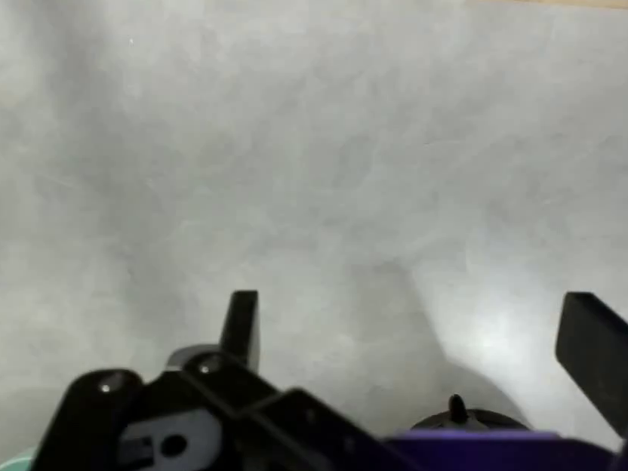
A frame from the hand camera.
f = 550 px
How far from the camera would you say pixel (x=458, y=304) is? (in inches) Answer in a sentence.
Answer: Pixel (x=458, y=304) sits about 19 inches away.
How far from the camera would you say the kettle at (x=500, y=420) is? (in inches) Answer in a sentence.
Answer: The kettle at (x=500, y=420) sits about 20 inches away.
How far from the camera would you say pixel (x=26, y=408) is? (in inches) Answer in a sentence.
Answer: Pixel (x=26, y=408) sits about 22 inches away.
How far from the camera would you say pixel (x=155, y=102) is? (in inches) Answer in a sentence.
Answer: Pixel (x=155, y=102) sits about 19 inches away.
